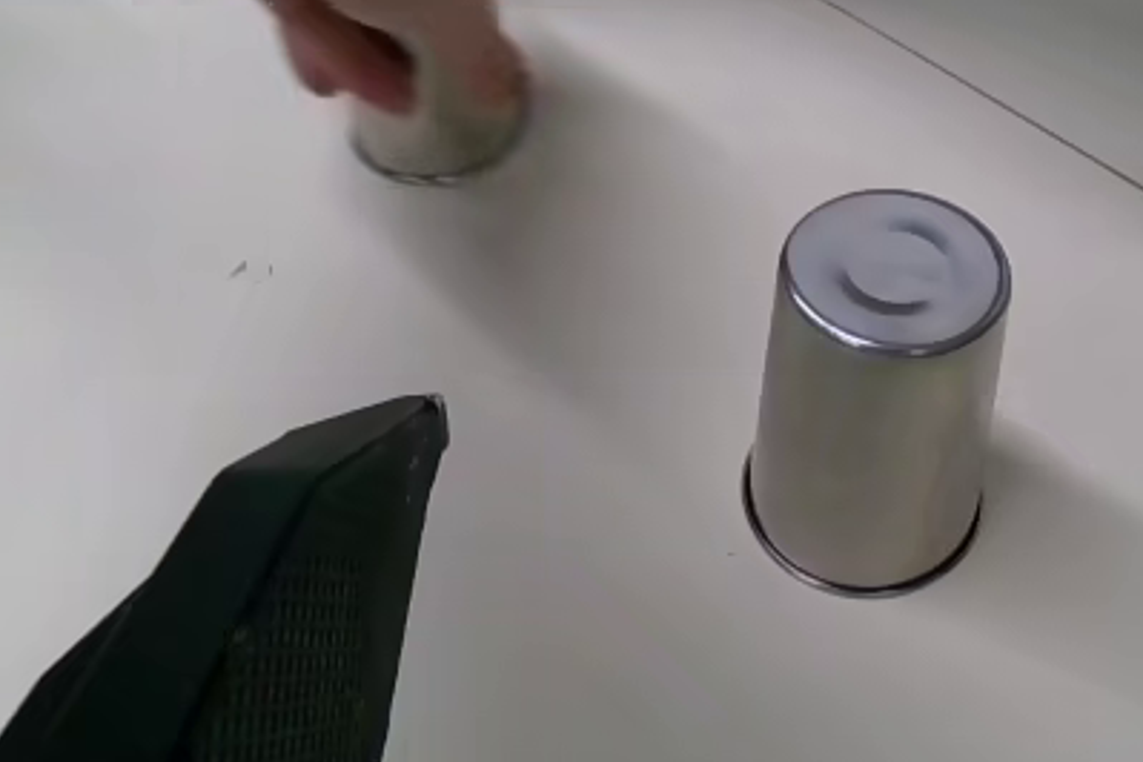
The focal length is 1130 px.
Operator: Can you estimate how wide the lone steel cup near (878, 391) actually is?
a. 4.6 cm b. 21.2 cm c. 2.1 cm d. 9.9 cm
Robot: a.
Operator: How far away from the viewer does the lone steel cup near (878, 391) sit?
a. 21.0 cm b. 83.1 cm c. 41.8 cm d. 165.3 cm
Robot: a.
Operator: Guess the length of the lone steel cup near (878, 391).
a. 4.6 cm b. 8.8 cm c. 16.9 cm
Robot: b.
